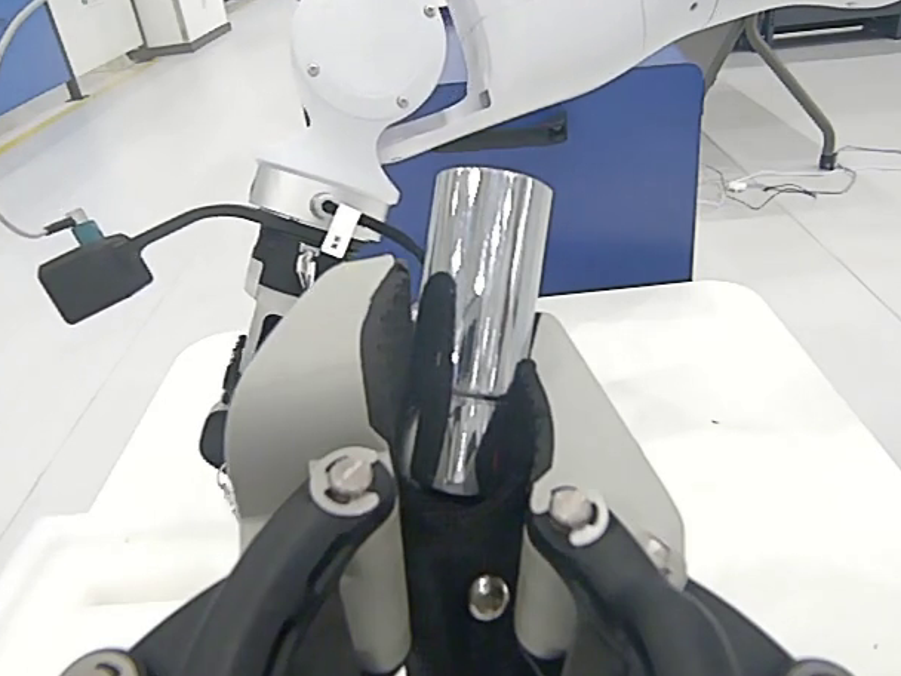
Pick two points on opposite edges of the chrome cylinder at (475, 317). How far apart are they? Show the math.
Actual size ≈ 5.6 cm
Edge pixels: (451, 491), (496, 169)
Size in the image = sqrt((496 - 451)^2 + (491 - 169)^2) = 325 px
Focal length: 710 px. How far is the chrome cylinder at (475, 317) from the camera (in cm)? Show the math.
Depth = focal length * actual size / size in the image = 710 * 5.6 / 325 = 12.2 cm
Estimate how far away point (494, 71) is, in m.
0.353
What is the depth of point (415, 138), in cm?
37.1
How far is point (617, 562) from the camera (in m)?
0.085
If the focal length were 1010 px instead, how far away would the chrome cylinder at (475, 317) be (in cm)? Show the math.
Depth = focal length * actual size / size in the image = 1010 * 5.6 / 325 = 17.4 cm
